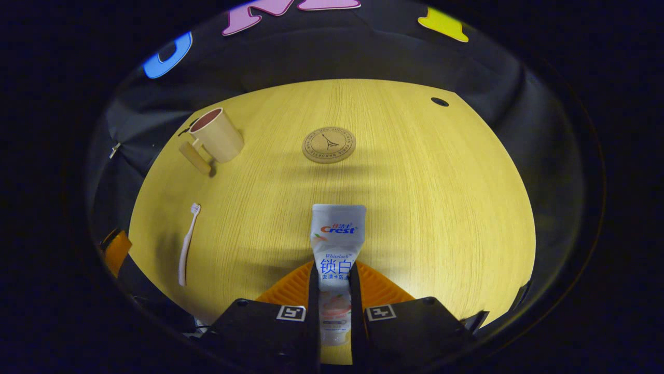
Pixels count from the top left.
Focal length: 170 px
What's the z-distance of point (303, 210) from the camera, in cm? 22
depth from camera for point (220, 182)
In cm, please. 26
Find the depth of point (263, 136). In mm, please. 312
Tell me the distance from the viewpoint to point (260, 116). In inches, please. 14
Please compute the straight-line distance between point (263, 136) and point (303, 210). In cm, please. 21
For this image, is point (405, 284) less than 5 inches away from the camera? no
